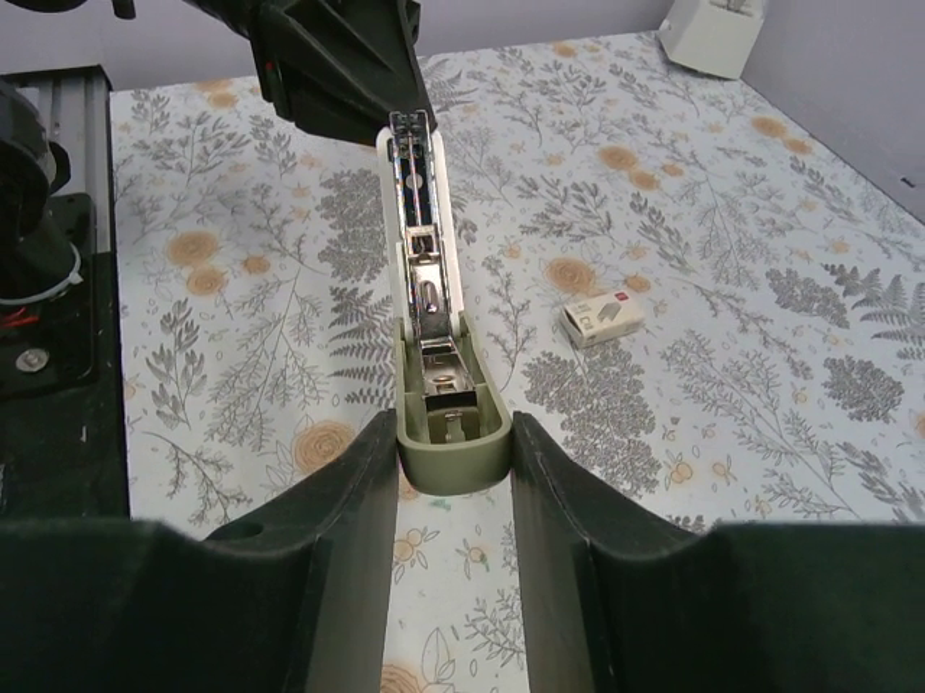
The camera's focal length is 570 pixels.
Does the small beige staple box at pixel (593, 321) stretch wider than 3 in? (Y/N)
N.
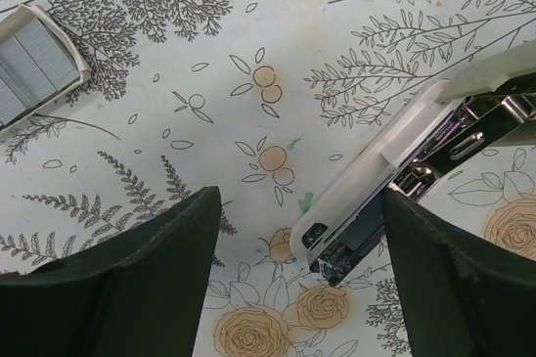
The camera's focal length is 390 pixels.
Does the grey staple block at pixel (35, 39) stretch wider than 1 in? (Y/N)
N.
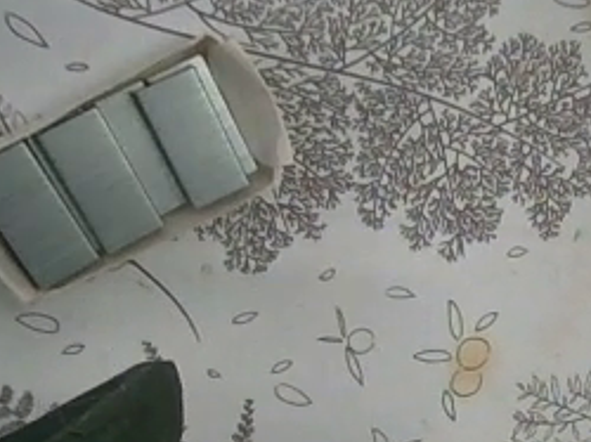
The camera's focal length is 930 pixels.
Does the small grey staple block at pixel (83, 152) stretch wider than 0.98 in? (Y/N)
N.
